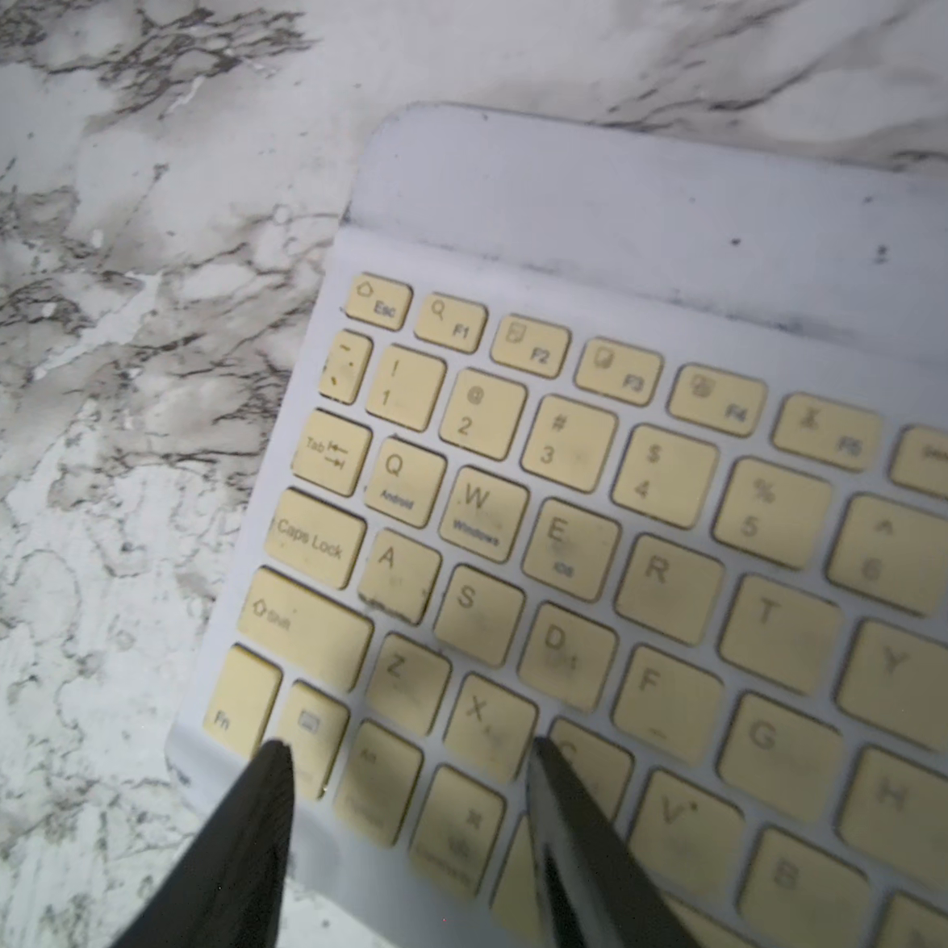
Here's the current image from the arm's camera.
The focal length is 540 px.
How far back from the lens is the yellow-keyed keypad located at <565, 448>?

approximately 9.3 cm

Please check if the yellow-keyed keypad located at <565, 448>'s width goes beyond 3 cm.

no

